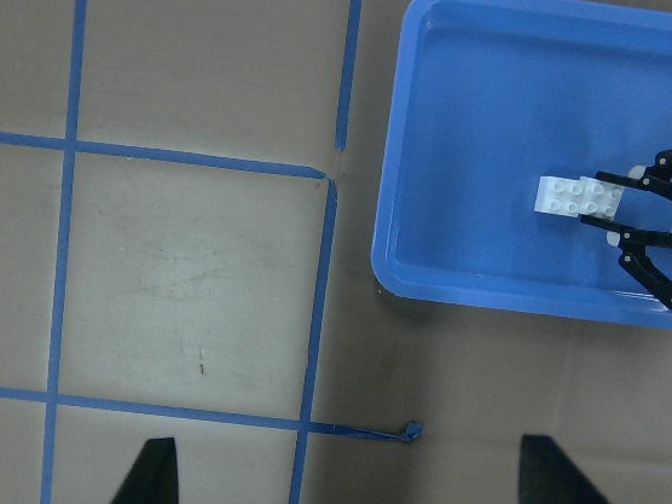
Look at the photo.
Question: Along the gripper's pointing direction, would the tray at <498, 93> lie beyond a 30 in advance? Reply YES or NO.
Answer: NO

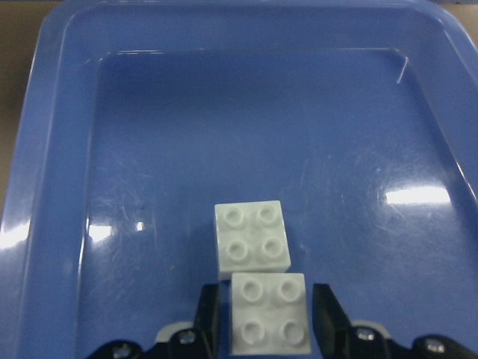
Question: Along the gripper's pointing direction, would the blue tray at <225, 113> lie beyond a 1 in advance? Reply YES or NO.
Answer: YES

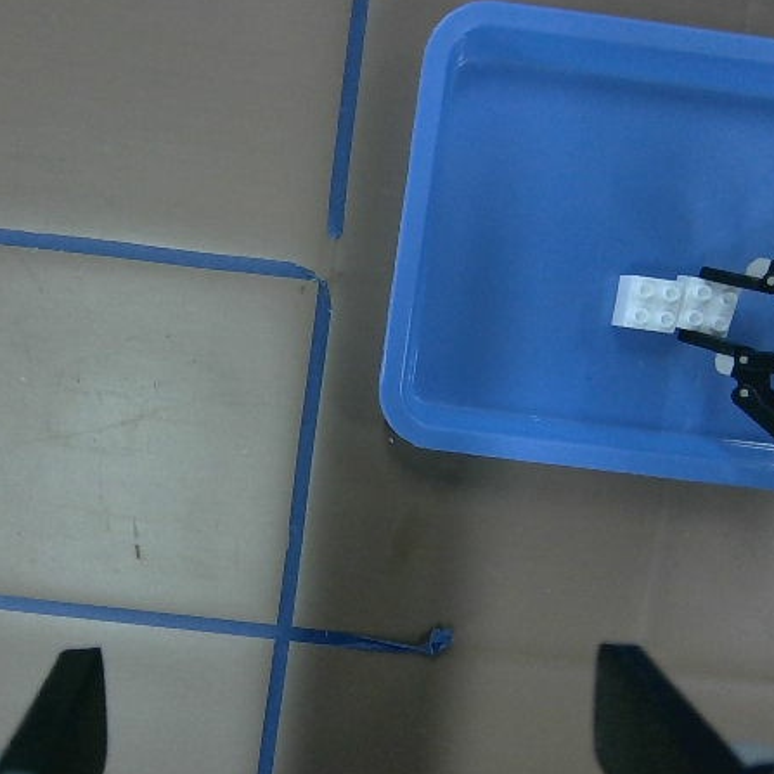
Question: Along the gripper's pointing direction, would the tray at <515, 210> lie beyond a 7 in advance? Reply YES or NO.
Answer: YES

